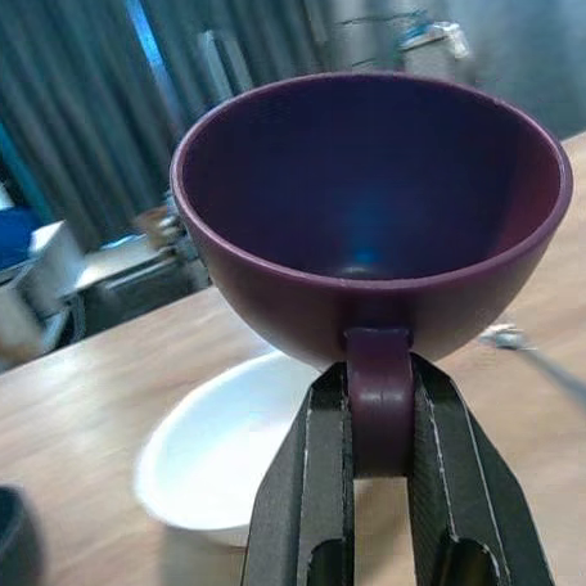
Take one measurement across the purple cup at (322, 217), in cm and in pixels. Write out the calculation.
Real size: about 8.3 cm
Endpoints: (189, 132), (488, 323)
Apparent size = sqrt((488 - 189)^2 + (323 - 132)^2) = 355 px
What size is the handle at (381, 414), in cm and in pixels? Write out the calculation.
Real size: about 2.7 cm
Endpoints: (377, 329), (384, 476)
Apparent size = sqrt((384 - 377)^2 + (476 - 329)^2) = 147 px
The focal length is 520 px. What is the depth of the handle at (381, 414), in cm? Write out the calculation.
Distance from the camera = focal length * real size / apparent size = 520 * 2.7 / 147 = 9.6 cm
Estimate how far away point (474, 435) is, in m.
0.080
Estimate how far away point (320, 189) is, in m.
0.167
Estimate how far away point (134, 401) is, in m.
0.481
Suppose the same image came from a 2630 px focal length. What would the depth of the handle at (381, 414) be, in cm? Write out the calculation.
Distance from the camera = focal length * real size / apparent size = 2630 * 2.7 / 147 = 48.3 cm
